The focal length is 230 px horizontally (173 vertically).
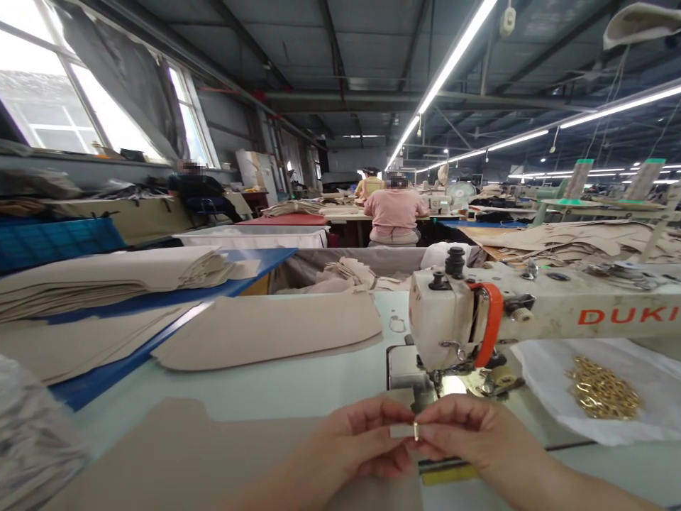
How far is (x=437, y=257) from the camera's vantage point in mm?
985

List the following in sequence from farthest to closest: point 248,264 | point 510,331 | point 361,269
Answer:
point 248,264 > point 361,269 > point 510,331

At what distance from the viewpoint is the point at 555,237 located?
2.381 ft

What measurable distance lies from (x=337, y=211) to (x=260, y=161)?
16.863ft

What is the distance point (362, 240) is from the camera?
7.311 feet

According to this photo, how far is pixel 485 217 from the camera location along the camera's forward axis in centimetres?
170.9

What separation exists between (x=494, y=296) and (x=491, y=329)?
33 millimetres

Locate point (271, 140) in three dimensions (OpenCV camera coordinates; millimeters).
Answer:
(-1566, -3729, 6375)

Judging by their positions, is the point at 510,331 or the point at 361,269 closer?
the point at 510,331

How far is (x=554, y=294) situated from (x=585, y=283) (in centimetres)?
4.4

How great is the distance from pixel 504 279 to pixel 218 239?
1536 mm

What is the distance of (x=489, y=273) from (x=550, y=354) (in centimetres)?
26.5

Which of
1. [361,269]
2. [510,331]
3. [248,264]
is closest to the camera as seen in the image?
[510,331]

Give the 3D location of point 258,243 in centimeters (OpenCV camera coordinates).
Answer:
(-40.2, -8.8, 142.6)

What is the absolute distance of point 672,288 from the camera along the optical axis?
13.0 cm

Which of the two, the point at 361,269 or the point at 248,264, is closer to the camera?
the point at 361,269

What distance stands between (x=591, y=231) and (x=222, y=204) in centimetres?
398.3

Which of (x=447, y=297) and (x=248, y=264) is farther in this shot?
(x=248, y=264)

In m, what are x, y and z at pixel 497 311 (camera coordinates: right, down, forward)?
(0.106, 0.053, 0.134)

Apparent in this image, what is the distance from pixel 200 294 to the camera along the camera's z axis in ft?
2.153

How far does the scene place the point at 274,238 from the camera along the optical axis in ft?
4.664

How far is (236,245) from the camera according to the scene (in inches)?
57.67

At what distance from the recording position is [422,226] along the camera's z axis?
1.961 metres
